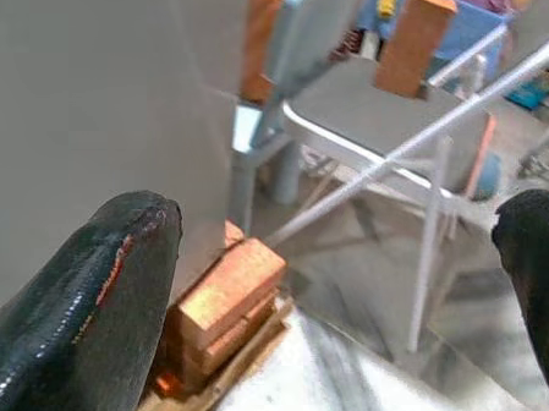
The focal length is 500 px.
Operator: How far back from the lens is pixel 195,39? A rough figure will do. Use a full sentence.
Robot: Pixel 195,39 sits 22 inches from the camera.
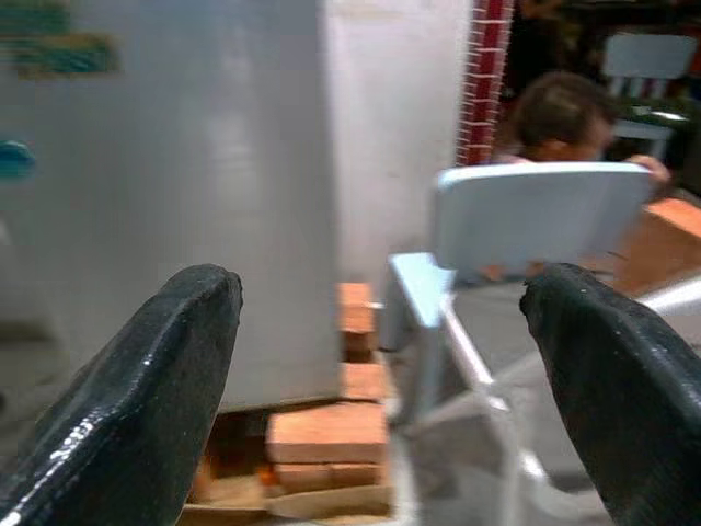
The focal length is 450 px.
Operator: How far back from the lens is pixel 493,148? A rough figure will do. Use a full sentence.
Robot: Pixel 493,148 sits 41 inches from the camera.
